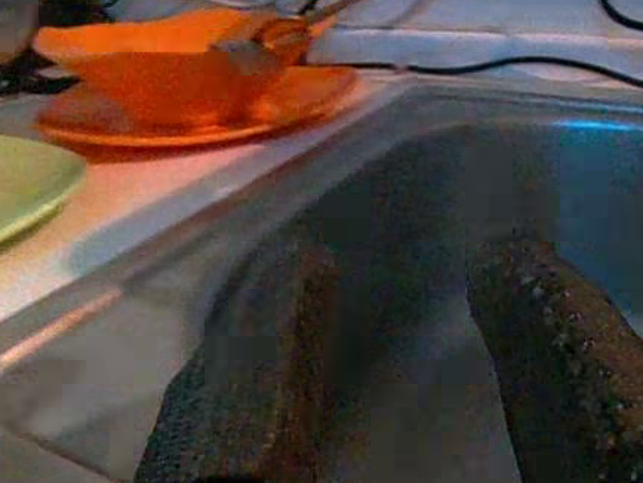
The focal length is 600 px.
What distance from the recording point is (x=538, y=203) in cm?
41.3

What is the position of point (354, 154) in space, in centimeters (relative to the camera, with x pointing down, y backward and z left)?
(-5.2, -35.3, -2.0)

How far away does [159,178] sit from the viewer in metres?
0.330

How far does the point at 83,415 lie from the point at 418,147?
0.279 m

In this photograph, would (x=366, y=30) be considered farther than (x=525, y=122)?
Yes

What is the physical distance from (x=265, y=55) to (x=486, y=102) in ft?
0.593

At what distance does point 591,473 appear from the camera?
62 mm

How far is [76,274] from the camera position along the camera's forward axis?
0.760 feet

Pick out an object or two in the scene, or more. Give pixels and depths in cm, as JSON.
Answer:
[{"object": "orange plate", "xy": [193, 114], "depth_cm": 39.2}]

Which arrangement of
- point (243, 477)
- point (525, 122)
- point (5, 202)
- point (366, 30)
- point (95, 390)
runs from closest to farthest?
point (243, 477), point (95, 390), point (5, 202), point (525, 122), point (366, 30)

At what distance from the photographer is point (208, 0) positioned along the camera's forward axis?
599 millimetres

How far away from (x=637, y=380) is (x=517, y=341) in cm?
2.1

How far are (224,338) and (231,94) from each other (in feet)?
1.084

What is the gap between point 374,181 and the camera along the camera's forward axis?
351 mm

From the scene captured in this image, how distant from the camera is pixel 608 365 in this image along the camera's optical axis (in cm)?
6.4

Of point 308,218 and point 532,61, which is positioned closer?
point 308,218

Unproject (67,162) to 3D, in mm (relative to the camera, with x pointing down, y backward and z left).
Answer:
(-40, -308, 128)

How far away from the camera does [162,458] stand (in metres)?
0.064
